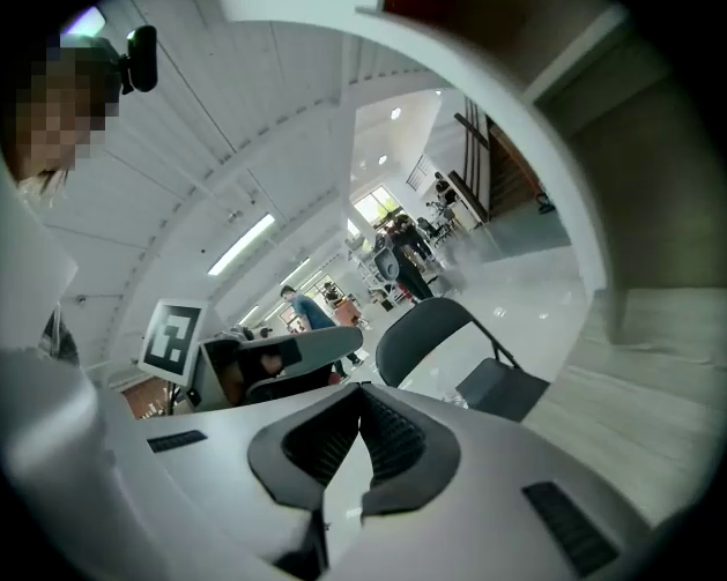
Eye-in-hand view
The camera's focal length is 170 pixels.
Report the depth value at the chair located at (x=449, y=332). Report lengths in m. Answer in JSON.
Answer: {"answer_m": 0.648}
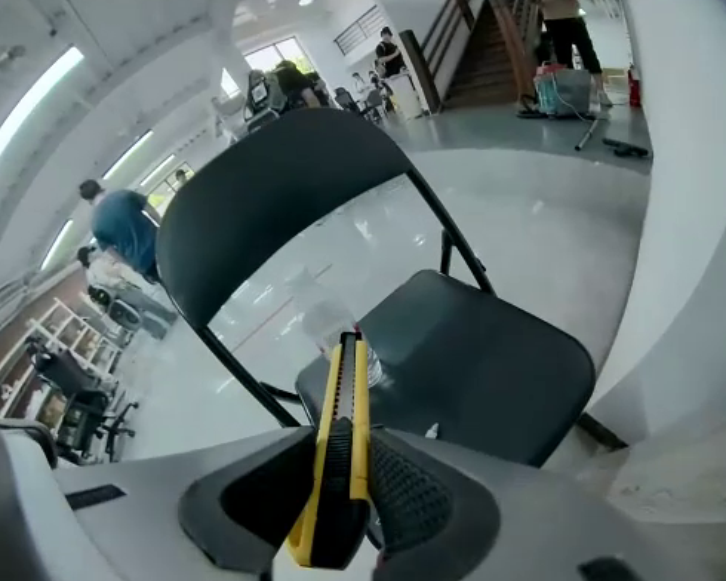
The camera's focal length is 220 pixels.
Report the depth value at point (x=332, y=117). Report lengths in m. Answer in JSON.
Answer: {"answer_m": 0.324}
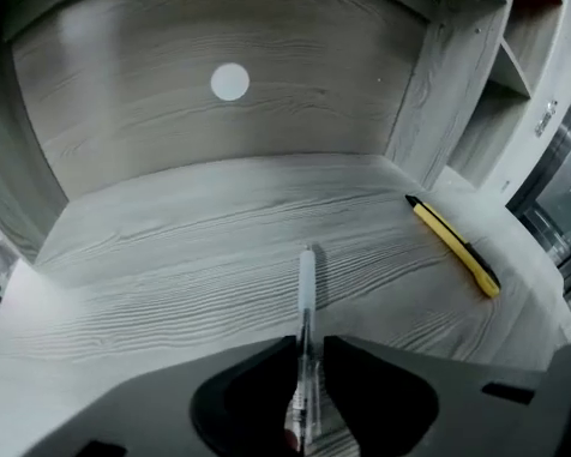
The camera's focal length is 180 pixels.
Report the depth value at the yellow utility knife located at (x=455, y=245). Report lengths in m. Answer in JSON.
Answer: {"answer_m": 0.153}
